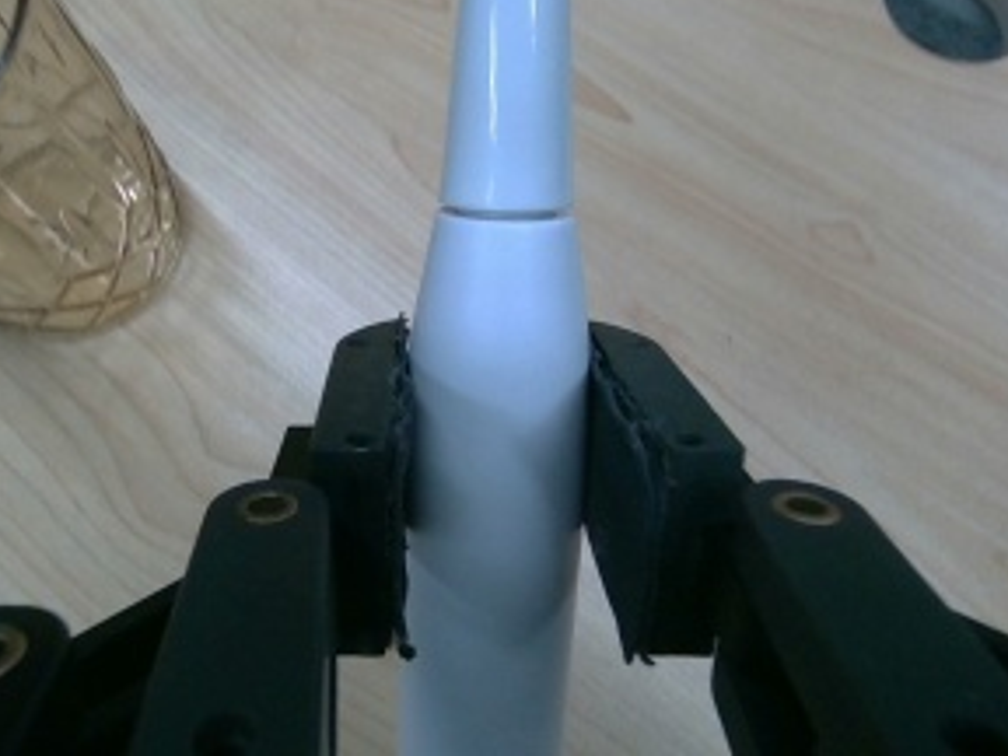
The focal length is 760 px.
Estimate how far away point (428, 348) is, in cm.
8.9
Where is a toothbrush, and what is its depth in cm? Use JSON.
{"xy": [502, 302], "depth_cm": 8.5}
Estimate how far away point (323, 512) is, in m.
0.070
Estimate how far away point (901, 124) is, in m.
0.237
